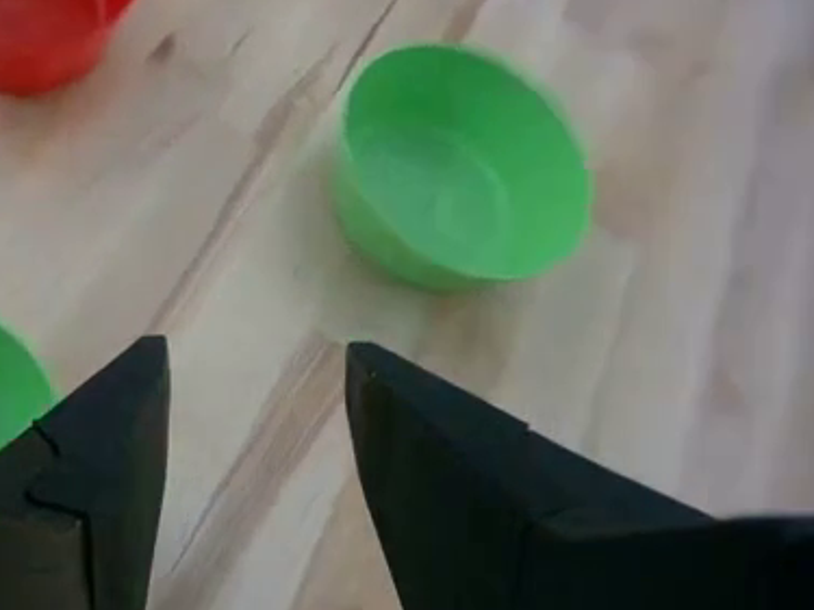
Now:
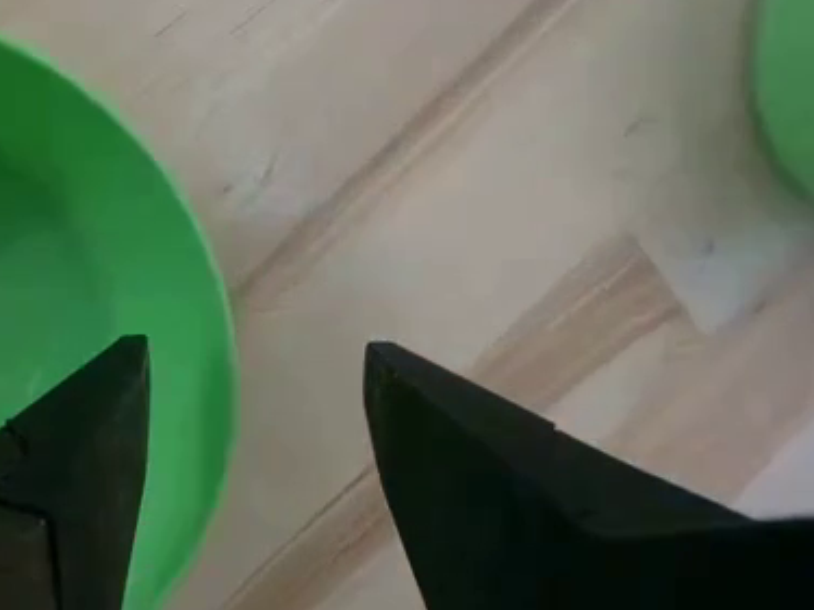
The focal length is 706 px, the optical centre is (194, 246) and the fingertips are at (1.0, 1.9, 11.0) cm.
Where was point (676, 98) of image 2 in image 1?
[313, 252]
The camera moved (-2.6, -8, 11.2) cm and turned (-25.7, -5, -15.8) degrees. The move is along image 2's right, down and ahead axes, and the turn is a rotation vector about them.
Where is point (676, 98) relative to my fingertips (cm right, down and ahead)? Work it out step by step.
In image 1: (313, 252)
Lens distortion: small
With the camera's turn undone = (313, 252) rotated by (25.7, 5, 15.8) degrees = (432, -38)
Shift in x = 432 - 676 = -244 px
Pixels from centre = 432 - 194 = 238 px
Depth = (focal length * move right - pixels from centre * move ahead) / shift = (706 * (-2.6) - 238 * 11.2) / (-244) = (-1835.6 - 2665.6) / (-244) = -4501.2 / (-244) = 18.4 cm
Right of the camera: about 12.7 cm
Down from the camera: about -3.9 cm
Offset = (right, down, depth) - fingertips = (12.7, -3.9, 18.4) - (1.0, 1.9, 11.0) = (11.7, -5.8, 7.4) cm
Would the fingertips close on that exact spot? no
